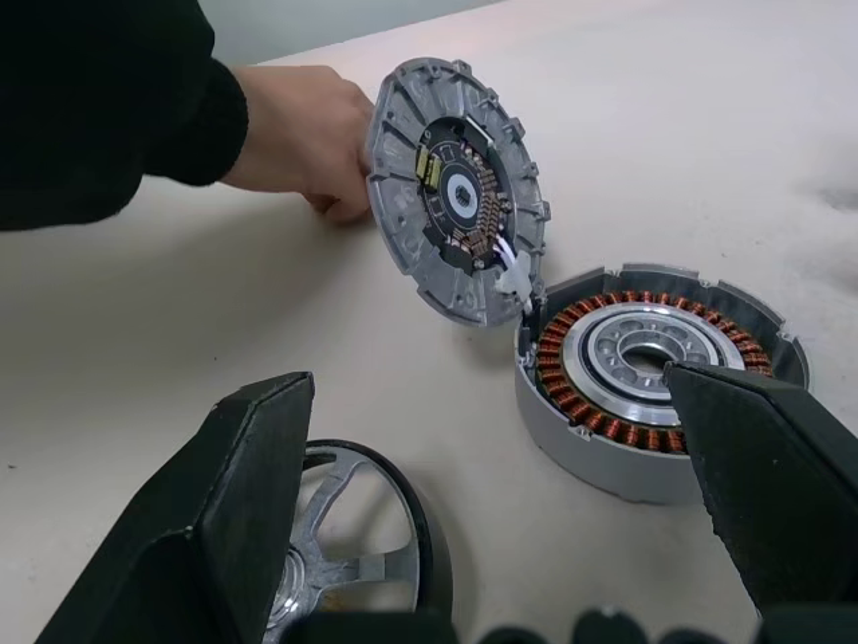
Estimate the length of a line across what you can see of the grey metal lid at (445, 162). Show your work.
True size ≈ 8.6 cm
Edges: (411, 60), (499, 324)
Size in the image = √((499 − 411)² + (324 − 60)²) = 278 px
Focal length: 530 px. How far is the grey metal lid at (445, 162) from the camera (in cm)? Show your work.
Depth = focal length × true size ÷ size in the image = 530 × 8.6 ÷ 278 = 16.4 cm
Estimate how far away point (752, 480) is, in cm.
7.6
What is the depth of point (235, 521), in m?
0.07
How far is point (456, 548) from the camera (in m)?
0.15
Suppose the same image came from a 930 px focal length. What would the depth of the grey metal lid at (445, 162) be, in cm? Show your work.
Depth = focal length × true size ÷ size in the image = 930 × 8.6 ÷ 278 = 28.8 cm
